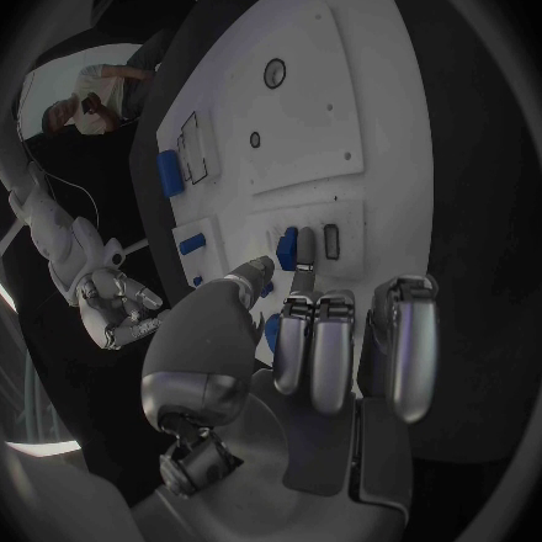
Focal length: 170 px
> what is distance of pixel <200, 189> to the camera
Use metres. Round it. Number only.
0.22
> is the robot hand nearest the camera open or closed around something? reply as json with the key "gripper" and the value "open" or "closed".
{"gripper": "closed"}
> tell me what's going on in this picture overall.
a metallic robot hand is reaching over a white table and pinching a small blue piece between its finger and thumb. white boards with cutouts and other blue pieces are laid out on the table. another robot hand is off to the left, and a person in a light shirt is visible in the top left.
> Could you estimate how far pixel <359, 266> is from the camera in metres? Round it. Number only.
0.12
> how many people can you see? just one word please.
one
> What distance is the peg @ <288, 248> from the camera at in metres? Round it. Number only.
0.13
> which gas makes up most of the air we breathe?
nitrogen
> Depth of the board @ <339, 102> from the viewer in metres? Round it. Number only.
0.09
